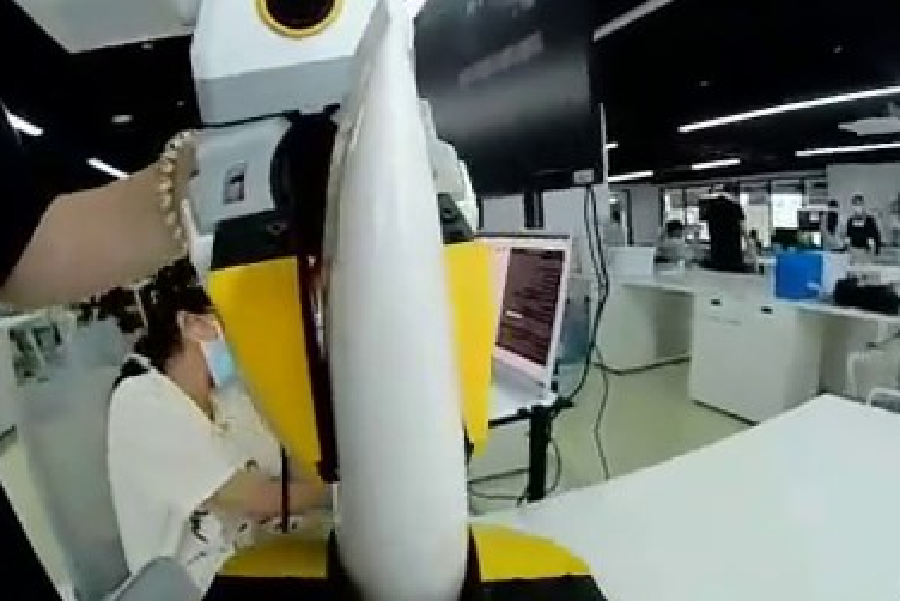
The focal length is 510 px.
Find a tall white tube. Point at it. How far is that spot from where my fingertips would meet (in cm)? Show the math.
Where the fingertips would meet: at (451, 511), depth ≈ 12.8 cm
Tall white tube: at (403, 508), depth ≈ 8.1 cm
Forward = object depth - fingertip depth = 8.1 - 12.8 = -4.7 cm
Right of the fingertips ≈ -1.2 cm
Down from the fingertips ≈ -2.1 cm
Total distance = √(forward² + right² + down²) = √((-4.7)² + (-1.2)² + (-2.1)²) = 5.3 cm
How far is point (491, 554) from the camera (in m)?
0.091
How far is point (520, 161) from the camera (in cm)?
64.4
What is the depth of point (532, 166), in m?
0.623
